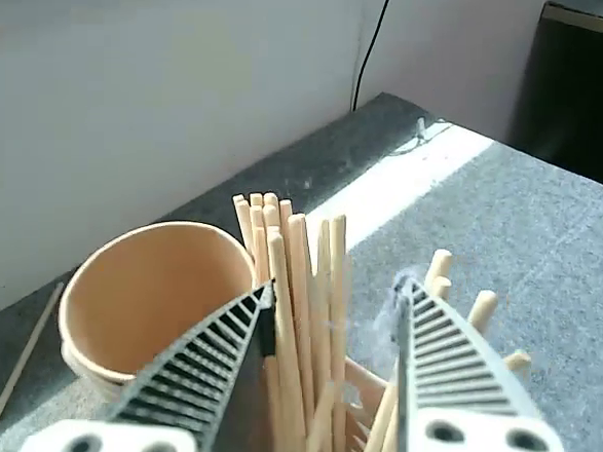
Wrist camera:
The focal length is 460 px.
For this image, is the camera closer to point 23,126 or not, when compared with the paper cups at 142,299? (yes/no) No.
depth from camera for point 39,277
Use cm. 41.4 cm.
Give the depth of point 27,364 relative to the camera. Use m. 0.363 m.
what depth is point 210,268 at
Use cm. 20.7 cm.
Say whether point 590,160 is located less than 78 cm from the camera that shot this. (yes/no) No.
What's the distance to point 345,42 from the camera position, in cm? 56.2 cm.
